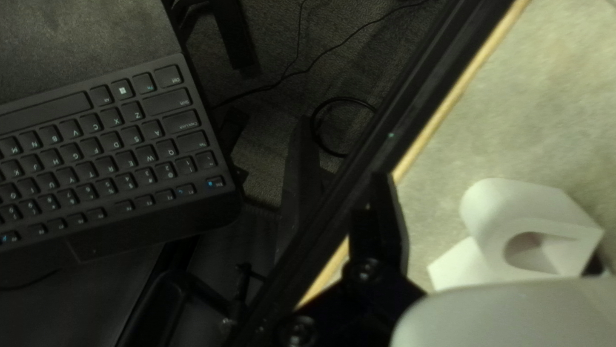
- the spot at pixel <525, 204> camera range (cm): 21
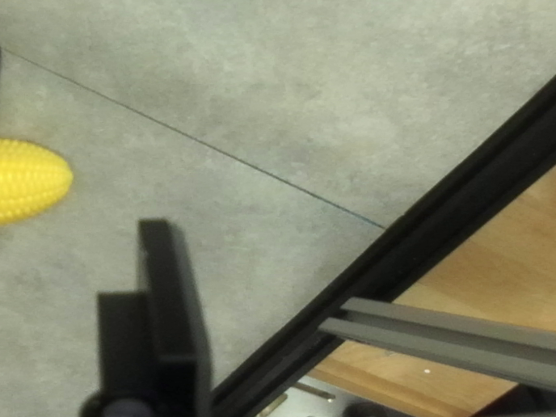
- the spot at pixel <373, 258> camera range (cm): 44
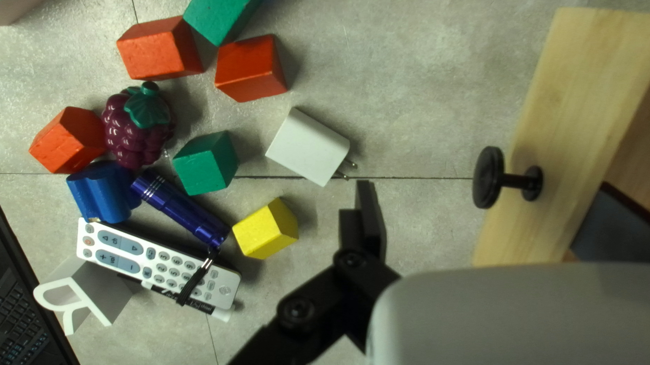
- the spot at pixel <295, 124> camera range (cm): 26
